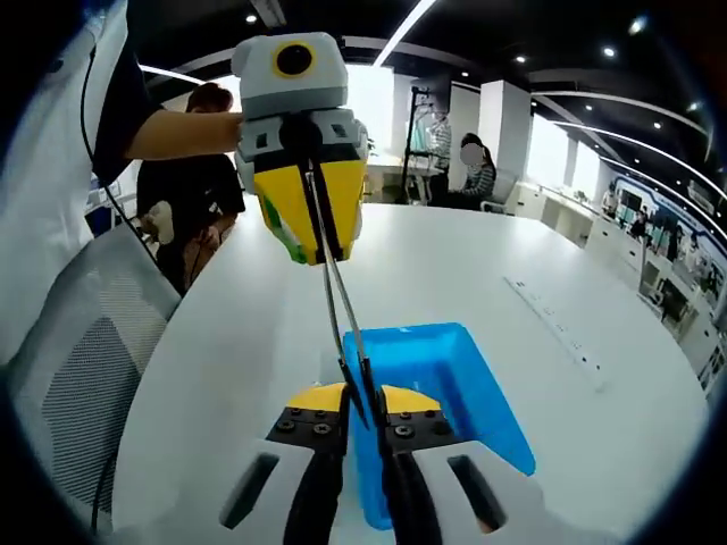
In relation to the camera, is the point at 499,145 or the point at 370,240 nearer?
the point at 370,240

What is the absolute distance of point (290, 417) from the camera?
7.5 centimetres

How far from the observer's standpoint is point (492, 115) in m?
2.91

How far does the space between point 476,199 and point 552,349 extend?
203.5 centimetres

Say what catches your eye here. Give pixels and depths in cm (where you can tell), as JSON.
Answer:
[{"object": "container", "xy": [454, 387], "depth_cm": 21.4}, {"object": "tweezers", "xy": [350, 310]}, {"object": "power strip", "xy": [558, 325], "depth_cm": 29.8}]

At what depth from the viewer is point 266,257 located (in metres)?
0.43

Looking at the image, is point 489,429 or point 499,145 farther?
point 499,145

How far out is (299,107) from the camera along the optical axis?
13.4 centimetres

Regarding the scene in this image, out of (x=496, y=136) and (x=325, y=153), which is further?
(x=496, y=136)

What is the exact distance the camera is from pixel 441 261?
45.3 centimetres

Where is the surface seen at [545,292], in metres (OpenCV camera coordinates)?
(0.358, 0.027, 0.380)

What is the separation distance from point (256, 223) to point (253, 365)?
18.29 inches

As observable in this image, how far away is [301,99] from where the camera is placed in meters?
0.13

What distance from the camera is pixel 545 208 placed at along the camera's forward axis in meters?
2.24

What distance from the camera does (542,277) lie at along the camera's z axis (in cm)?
42.9

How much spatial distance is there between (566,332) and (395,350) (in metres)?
0.30

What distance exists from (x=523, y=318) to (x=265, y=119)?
0.41m

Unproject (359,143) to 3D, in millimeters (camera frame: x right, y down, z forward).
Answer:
(-3, -77, 121)
